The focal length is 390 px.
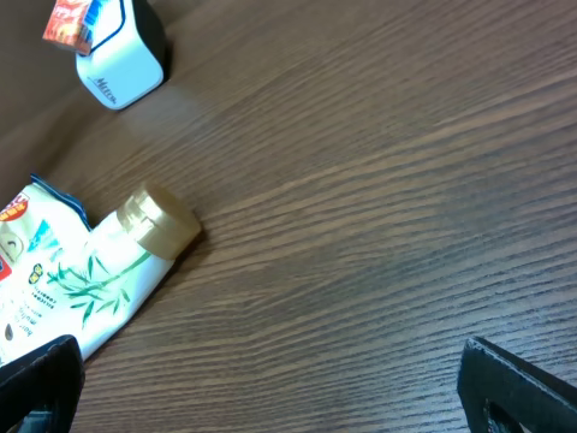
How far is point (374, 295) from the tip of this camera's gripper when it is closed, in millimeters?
96

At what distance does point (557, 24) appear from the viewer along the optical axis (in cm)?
21.1

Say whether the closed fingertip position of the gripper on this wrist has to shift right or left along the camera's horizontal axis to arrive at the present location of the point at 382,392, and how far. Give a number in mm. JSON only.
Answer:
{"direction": "right", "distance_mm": 43}

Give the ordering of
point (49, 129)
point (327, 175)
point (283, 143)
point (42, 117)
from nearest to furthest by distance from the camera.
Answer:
1. point (327, 175)
2. point (283, 143)
3. point (49, 129)
4. point (42, 117)

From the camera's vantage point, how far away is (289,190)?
0.797ft

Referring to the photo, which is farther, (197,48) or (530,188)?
(197,48)

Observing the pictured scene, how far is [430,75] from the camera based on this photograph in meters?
0.24

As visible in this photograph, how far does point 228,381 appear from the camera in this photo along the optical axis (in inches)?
7.56

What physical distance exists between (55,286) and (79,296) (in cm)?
1.5

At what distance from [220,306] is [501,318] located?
0.14 meters

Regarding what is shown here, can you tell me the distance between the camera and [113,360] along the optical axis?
239mm

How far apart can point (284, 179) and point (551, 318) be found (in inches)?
6.13

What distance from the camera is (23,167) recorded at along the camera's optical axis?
51.7 cm

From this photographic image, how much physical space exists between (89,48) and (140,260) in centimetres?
30.3

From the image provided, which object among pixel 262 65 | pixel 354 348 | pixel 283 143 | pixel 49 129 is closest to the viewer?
pixel 354 348

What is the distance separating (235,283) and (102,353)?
0.11 metres

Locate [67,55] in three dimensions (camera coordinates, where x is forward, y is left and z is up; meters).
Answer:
(0.567, 0.333, 0.243)

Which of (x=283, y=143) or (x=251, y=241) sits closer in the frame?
(x=251, y=241)

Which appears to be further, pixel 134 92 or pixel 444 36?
pixel 134 92

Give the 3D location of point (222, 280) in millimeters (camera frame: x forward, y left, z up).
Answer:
(229, 39, -38)

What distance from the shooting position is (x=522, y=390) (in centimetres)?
7.4

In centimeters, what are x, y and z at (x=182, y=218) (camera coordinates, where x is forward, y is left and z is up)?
(23.6, 6.5, -0.1)

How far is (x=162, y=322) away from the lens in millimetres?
235

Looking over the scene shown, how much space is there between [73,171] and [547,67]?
43.5 cm

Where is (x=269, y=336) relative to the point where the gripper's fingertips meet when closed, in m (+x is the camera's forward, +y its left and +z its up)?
(0.100, 0.004, -0.025)

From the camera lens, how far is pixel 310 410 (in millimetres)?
166

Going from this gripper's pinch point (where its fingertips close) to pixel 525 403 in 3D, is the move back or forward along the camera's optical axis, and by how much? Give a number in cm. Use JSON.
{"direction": "back", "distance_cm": 2.1}
